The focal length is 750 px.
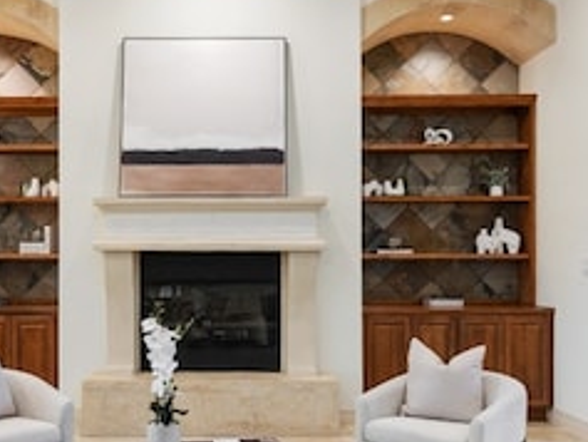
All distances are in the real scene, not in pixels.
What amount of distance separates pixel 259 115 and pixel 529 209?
2395 millimetres

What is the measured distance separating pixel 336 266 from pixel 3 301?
2.85m

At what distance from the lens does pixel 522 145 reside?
20.8 ft

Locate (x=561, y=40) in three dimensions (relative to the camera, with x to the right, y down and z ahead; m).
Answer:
(1.98, -1.34, 6.01)

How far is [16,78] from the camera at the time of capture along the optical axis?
20.8 feet

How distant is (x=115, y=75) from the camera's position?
569 cm

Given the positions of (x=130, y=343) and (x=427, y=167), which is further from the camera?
(x=427, y=167)

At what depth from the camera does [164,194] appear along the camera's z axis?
5.60 meters

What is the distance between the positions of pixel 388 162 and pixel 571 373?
2.22 meters

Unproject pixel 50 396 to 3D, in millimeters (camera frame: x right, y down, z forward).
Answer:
(-1340, 961, 3953)

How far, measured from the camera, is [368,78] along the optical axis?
666cm

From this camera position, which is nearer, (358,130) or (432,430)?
(432,430)

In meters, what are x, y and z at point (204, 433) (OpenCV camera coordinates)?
(-0.65, 1.52, 5.26)

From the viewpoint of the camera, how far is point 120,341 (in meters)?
5.51

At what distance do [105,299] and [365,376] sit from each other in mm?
2089

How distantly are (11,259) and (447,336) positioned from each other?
3.57 m

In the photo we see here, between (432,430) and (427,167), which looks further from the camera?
(427,167)

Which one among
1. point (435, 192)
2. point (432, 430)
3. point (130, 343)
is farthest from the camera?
point (435, 192)

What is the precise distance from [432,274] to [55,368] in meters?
3.24

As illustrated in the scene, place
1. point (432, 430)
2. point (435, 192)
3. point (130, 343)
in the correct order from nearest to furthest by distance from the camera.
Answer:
point (432, 430)
point (130, 343)
point (435, 192)

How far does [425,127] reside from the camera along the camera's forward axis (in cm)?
663

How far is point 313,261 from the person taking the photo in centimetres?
565

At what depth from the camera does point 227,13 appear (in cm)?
577
